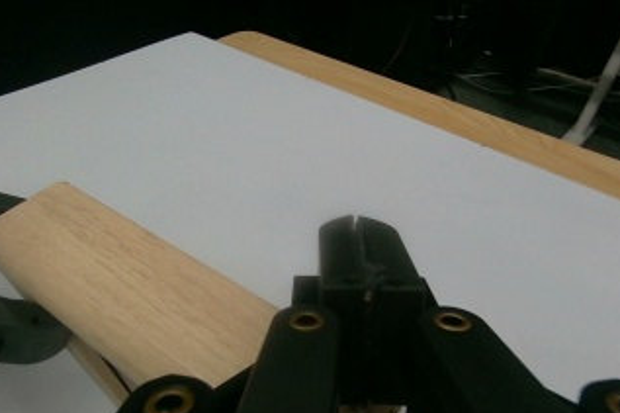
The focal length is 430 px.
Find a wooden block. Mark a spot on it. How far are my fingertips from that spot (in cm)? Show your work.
Where the fingertips would meet: pixel (345, 259), depth ~ 11.2 cm
Wooden block: pixel (171, 320), depth ~ 10.6 cm
Forward = object depth - fingertip depth = 10.6 - 11.2 = -0.6 cm
Right of the fingertips ~ -4.4 cm
Down from the fingertips ~ 1.5 cm
Distance = sqrt(forward**2 + right**2 + down**2) = sqrt((-0.6)**2 + (-4.4)**2 + 1.5**2) = 4.7 cm
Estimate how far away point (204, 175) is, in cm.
33.4
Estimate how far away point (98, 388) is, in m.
0.209
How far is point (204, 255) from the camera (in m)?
0.274
